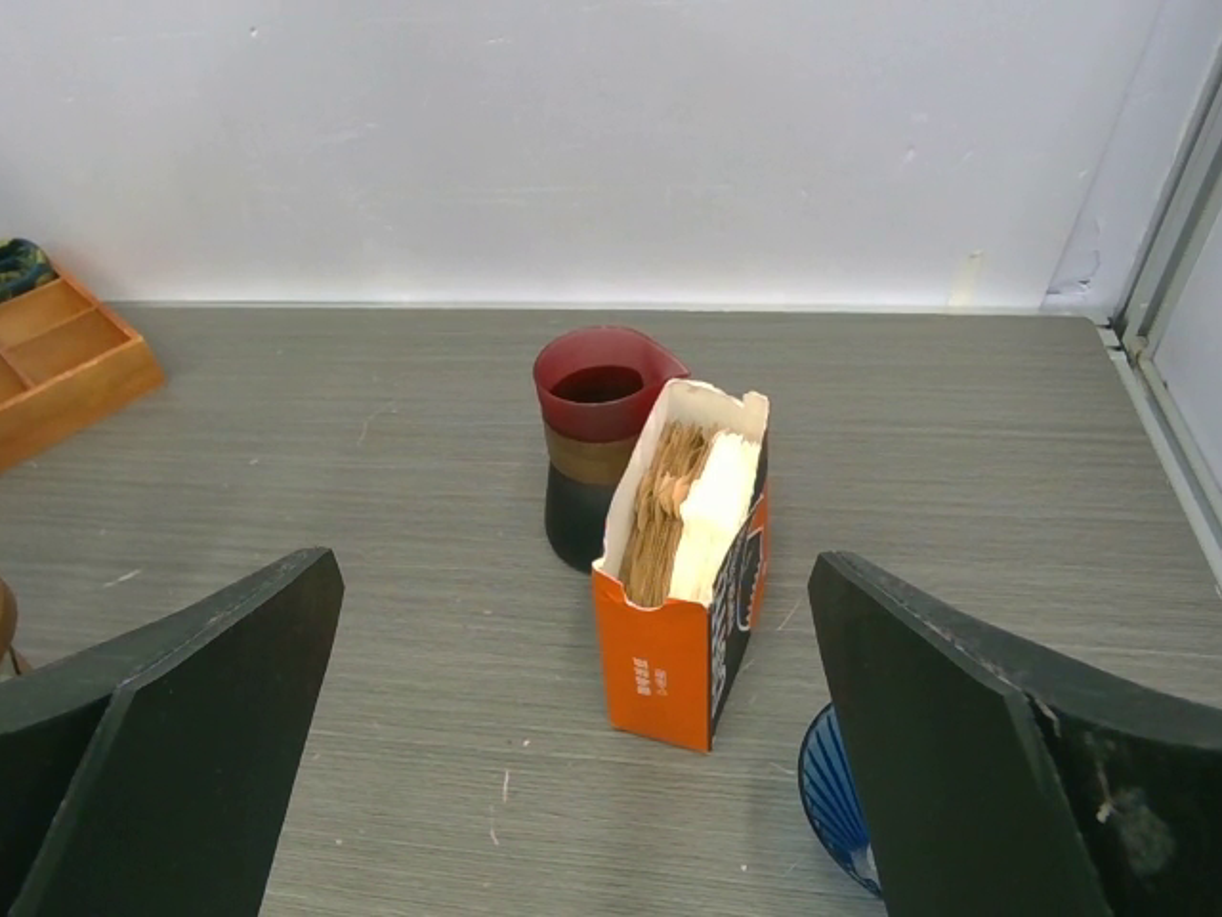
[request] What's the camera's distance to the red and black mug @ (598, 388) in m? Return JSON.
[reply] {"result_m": 0.489}
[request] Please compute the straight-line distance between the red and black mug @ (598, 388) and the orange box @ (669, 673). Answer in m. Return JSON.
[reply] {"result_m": 0.184}
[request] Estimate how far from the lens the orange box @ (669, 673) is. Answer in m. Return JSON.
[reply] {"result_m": 0.371}
